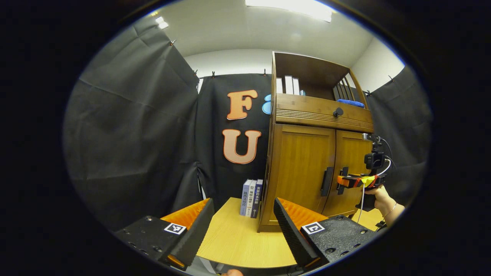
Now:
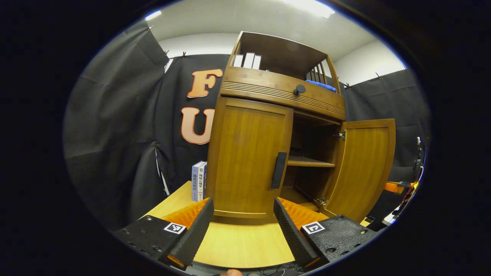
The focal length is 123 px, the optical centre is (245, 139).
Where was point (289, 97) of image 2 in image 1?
[331, 120]
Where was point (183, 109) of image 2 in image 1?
[224, 131]
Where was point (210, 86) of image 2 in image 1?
[247, 107]
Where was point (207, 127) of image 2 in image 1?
[250, 148]
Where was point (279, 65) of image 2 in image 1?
[309, 82]
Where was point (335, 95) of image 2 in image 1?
[364, 111]
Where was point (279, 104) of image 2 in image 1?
[324, 127]
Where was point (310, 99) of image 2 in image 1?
[346, 118]
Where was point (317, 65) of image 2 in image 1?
[342, 79]
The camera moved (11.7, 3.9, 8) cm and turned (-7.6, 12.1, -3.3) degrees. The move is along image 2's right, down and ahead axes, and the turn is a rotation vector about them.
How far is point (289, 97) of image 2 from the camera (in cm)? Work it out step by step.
Same point in image 1: (331, 120)
Lens distortion: too large to triangulate
Depth by eye ≈ 42.5 cm
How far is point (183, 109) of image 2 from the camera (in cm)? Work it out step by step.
Same point in image 1: (224, 131)
Lens distortion: too large to triangulate
Depth by eye ≈ 90.4 cm
